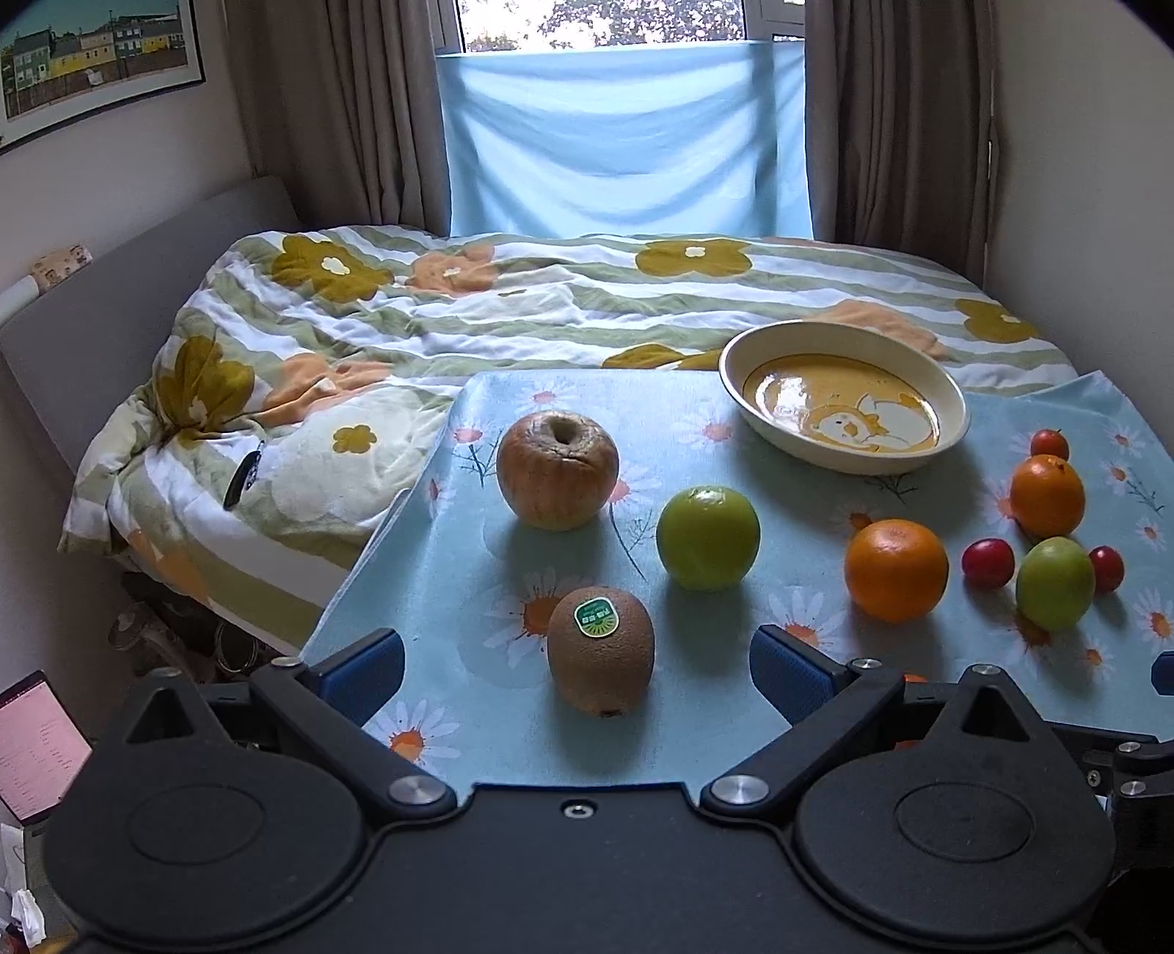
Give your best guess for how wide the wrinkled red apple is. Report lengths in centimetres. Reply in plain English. Maybe 6.9cm.
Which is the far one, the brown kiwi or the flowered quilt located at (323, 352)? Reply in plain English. The more distant is the flowered quilt.
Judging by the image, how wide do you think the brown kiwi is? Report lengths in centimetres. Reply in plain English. Around 4.8cm, I'd say.
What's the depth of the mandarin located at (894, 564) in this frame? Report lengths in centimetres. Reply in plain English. 23.6cm from the camera.
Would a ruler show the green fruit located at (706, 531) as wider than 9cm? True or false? False
